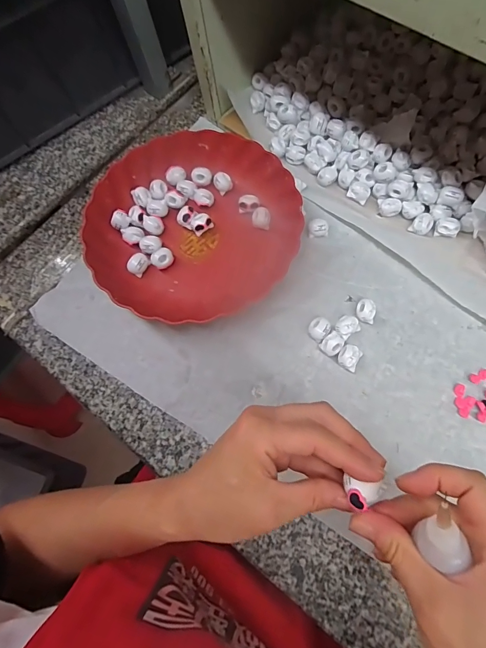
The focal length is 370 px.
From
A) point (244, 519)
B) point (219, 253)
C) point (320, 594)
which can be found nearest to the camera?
point (244, 519)

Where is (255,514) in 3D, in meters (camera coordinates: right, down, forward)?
(0.008, 0.106, 0.215)

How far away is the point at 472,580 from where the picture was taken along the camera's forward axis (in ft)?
0.590

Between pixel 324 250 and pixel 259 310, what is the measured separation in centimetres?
10.7

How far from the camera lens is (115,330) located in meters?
0.437

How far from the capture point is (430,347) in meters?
0.392

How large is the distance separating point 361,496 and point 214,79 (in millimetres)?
472

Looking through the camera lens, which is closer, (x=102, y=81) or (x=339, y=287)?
(x=339, y=287)

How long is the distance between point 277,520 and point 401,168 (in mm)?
385

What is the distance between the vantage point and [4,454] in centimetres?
110.9

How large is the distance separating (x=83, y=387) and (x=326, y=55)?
0.501 metres

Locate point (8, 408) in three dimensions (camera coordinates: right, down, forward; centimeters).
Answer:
(-58.8, 20.8, 98.7)

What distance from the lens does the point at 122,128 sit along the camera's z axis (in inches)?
20.28

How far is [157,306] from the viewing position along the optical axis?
1.424 feet

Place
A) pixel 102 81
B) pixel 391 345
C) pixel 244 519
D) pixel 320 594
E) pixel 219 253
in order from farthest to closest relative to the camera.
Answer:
pixel 102 81
pixel 219 253
pixel 391 345
pixel 320 594
pixel 244 519

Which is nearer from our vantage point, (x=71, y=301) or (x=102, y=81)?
(x=71, y=301)

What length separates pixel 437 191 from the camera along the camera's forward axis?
1.301 ft

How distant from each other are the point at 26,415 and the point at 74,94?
2.771ft

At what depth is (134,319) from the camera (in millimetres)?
432

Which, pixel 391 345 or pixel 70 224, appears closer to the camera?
pixel 391 345

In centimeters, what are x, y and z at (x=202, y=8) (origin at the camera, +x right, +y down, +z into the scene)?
(-4.2, -32.9, 36.1)

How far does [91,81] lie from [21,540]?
533mm

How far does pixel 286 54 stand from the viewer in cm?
46.9
